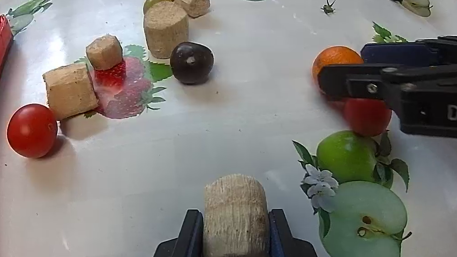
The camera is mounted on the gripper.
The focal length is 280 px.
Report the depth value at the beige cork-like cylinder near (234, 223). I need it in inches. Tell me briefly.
4.2 in.

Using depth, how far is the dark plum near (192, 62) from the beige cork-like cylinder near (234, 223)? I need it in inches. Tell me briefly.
My estimate is 4.1 in.

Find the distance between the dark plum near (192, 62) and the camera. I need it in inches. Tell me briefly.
Close to 6.6 in.

